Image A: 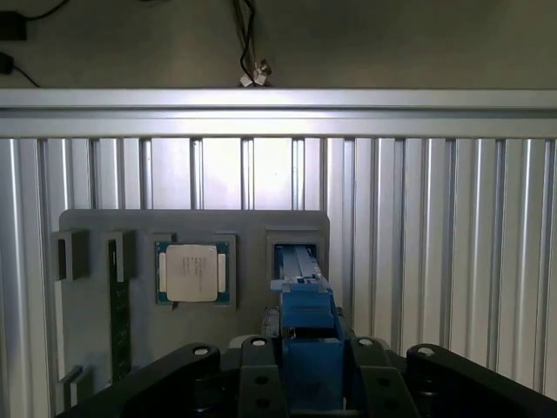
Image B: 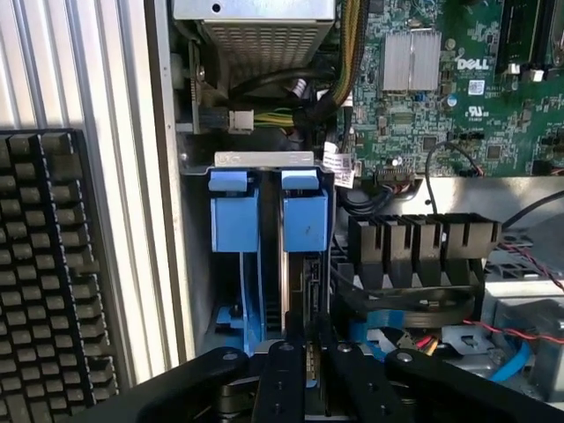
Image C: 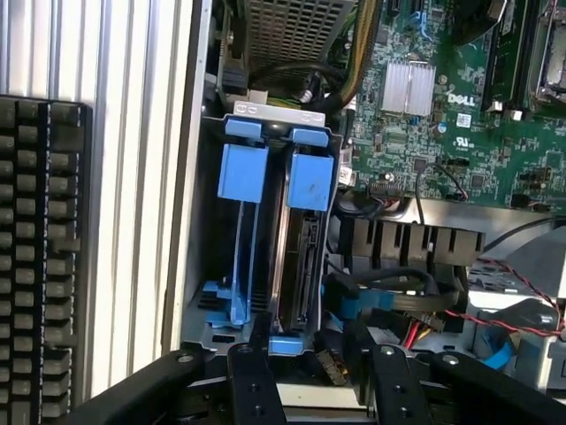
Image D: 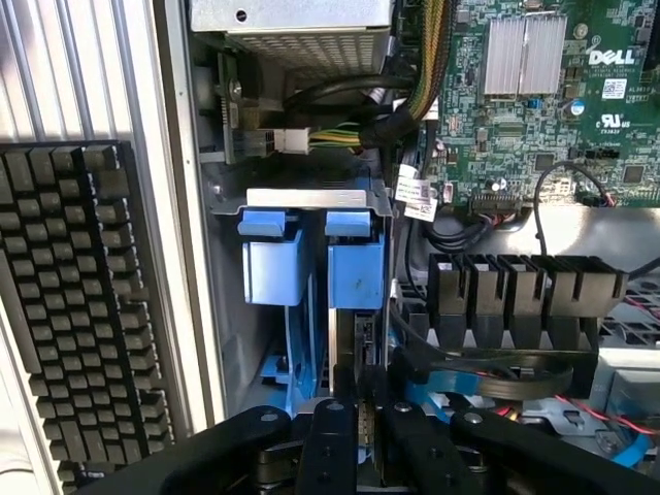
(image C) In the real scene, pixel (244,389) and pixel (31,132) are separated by 29.2 cm, point to point.
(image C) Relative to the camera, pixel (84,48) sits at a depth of 30.6 cm.
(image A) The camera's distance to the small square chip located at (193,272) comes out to 24.8 cm.
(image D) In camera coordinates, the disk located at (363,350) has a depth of 17.6 cm.
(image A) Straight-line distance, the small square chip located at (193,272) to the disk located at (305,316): 14.5 cm.
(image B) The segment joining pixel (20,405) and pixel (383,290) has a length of 36.2 cm.
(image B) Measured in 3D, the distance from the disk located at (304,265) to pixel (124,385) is 28.8 cm.
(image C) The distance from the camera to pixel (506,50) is 29.8 cm.
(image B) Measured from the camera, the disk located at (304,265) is 17.7 cm away.
